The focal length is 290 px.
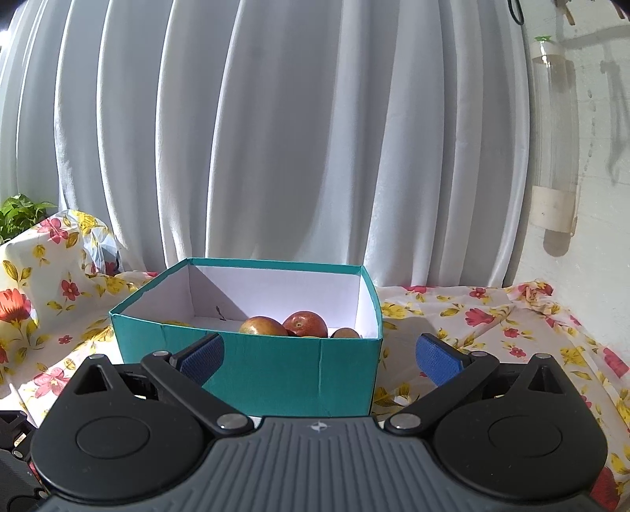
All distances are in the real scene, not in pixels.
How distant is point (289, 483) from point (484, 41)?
805 mm

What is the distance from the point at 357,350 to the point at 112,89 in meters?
0.703

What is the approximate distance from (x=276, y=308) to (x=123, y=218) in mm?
431

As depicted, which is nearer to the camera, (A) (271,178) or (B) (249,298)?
(B) (249,298)

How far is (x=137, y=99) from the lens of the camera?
1.597 feet

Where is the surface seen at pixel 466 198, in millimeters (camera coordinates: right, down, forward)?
(327, -147, 579)

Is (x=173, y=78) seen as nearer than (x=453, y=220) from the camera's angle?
Yes

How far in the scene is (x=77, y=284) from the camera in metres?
0.433

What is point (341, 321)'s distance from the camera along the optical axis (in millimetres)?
466

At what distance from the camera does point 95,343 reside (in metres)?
0.356

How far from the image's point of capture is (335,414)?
274 millimetres

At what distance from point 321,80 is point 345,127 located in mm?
113

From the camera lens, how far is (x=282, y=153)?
0.555 metres

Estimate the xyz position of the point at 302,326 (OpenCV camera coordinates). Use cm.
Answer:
(-2.0, 8.0, 37.6)

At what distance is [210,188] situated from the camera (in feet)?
1.774

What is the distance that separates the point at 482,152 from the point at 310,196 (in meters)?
0.409

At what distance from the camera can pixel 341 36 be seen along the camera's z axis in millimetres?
466

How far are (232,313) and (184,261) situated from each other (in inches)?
4.67

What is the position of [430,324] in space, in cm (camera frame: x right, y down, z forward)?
(20.0, 10.6, 48.9)

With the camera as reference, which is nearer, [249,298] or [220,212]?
[249,298]

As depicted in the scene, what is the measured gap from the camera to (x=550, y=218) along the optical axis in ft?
1.394
